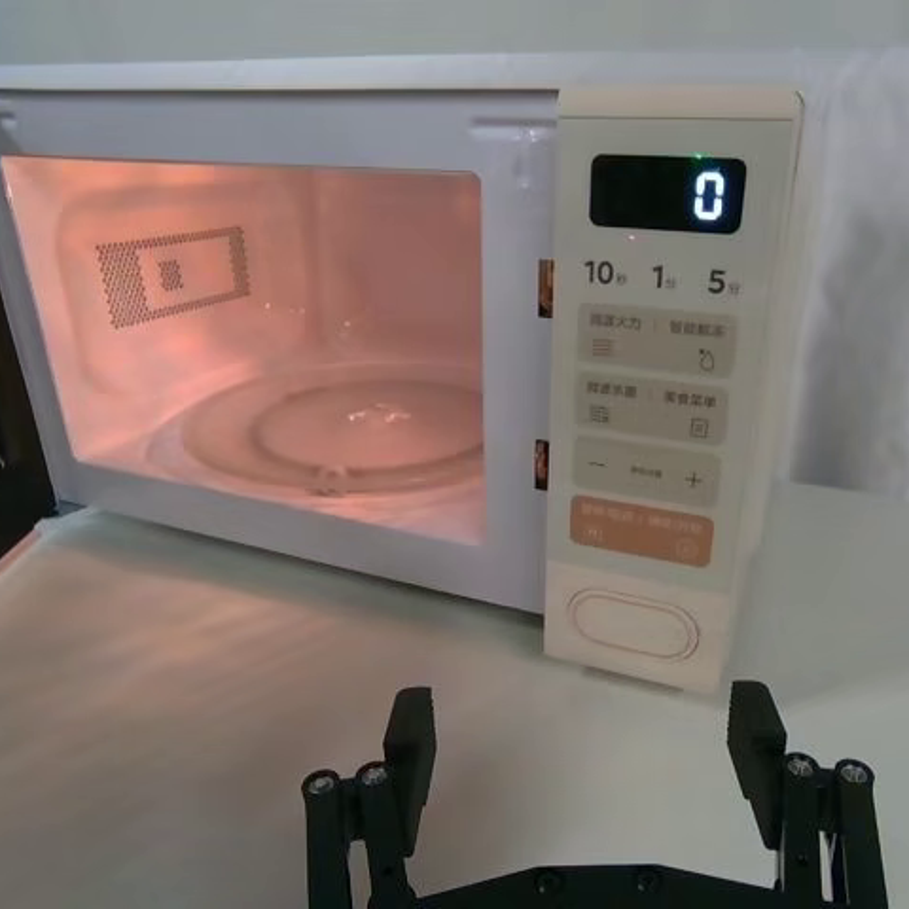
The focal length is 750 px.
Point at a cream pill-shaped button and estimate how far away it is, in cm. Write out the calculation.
Position in the image: (629, 623)
Endpoints: (569, 609), (698, 639)
Apparent span = √((698 − 569)² + (639 − 609)²) = 132 px
Physical span ≈ 5.8 cm
Distance from the camera = focal length × physical span / apparent span = 750 × 5.8 / 132 = 33.0 cm
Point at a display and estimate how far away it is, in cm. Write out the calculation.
Position in the image: (692, 194)
Endpoints: (592, 188), (743, 196)
Apparent span = √((743 − 592)² + (196 − 188)²) = 151 px
Physical span ≈ 5.2 cm
Distance from the camera = focal length × physical span / apparent span = 750 × 5.2 / 151 = 25.8 cm
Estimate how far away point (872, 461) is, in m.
0.623
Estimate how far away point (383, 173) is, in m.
0.291
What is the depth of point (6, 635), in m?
0.372
